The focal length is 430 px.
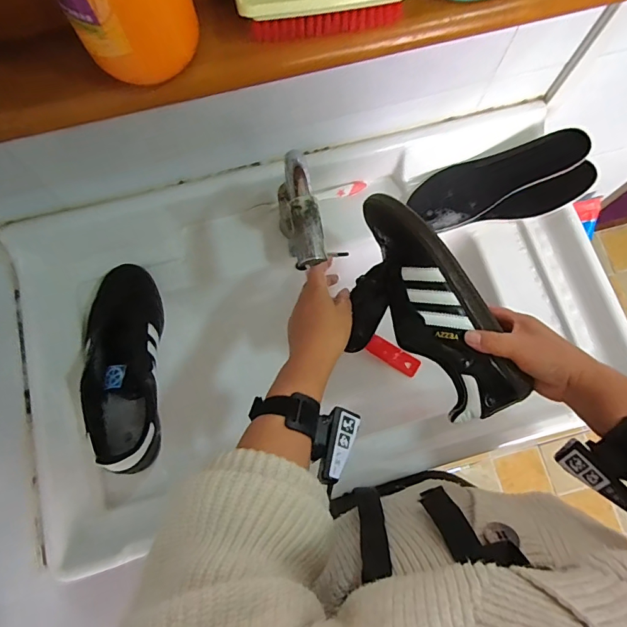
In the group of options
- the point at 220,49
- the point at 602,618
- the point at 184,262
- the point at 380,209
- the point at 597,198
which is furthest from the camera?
the point at 597,198

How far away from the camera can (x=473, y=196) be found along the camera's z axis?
678 mm

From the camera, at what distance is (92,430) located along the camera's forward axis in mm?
562

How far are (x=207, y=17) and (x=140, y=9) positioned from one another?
8.8cm

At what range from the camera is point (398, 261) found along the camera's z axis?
487 millimetres

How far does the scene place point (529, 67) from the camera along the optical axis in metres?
0.600

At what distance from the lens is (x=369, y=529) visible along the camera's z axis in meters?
0.401

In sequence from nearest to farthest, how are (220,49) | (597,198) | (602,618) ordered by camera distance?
(602,618)
(220,49)
(597,198)

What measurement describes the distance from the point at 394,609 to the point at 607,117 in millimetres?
1190

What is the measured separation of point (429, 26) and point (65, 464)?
2.144ft

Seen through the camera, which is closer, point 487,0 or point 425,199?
point 487,0

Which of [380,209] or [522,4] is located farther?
[380,209]

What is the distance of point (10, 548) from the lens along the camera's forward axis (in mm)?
478

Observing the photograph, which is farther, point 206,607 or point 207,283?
point 207,283

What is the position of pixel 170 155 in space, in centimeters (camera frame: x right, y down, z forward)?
(-19.5, -21.7, 58.5)

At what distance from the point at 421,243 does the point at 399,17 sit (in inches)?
8.17

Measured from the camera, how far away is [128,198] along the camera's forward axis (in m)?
0.616

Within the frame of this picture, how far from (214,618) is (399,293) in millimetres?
354

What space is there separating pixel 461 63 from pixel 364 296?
0.336m

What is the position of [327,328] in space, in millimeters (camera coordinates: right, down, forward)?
(16, 17, 471)

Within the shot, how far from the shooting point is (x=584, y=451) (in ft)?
1.348

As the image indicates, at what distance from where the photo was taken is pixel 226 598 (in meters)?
0.247

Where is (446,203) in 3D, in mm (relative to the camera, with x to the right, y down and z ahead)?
(214, -177, 686)
